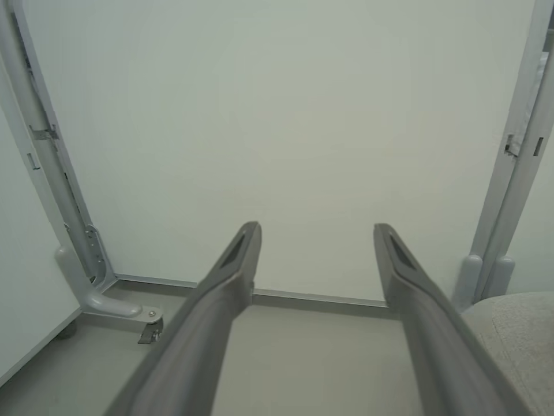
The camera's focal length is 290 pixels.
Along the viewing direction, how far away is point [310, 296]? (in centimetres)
68.2 cm
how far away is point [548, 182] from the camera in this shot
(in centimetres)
44.7 cm
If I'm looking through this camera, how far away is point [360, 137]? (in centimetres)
50.1 cm
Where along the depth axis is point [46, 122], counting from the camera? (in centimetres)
60.2 cm
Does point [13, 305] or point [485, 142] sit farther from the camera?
Point [13, 305]
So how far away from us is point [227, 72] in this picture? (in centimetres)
50.8 cm
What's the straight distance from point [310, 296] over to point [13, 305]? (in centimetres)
58.6 cm
